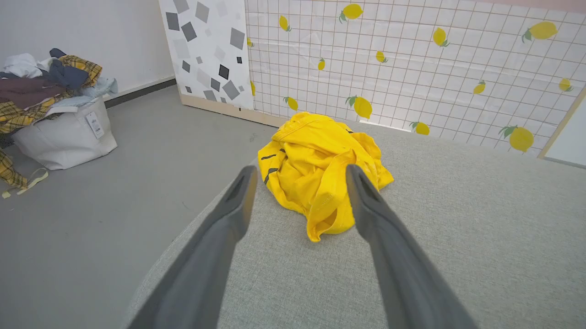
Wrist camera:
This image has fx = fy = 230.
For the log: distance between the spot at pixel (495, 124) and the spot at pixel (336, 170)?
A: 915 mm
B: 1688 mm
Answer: A: 915 mm
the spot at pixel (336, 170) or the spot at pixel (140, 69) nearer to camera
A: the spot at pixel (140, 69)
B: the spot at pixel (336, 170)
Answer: B: the spot at pixel (336, 170)
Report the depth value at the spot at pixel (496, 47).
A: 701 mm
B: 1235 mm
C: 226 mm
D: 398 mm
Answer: A: 701 mm
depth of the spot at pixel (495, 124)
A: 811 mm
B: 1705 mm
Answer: A: 811 mm
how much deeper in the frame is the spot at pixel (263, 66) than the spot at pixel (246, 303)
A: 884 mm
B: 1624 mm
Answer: A: 884 mm
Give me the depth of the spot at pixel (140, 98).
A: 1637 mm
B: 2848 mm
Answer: A: 1637 mm
